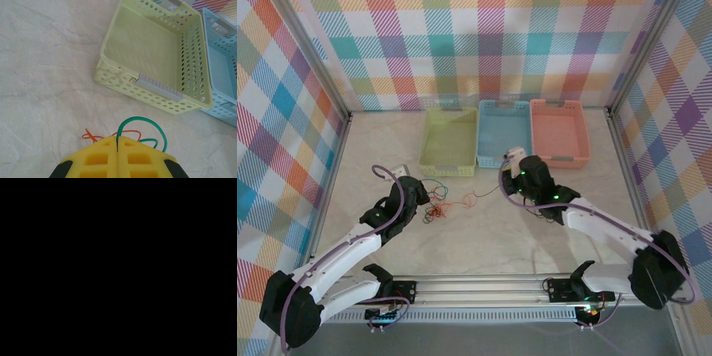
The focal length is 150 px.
| range to point column 174, row 14 | 39.6 centimetres |
| far object point column 113, row 52 vs point column 107, row 12 | point column 107, row 12 |
| Euclidean distance point column 179, row 72 to point column 128, row 58 | 13.5 centimetres |
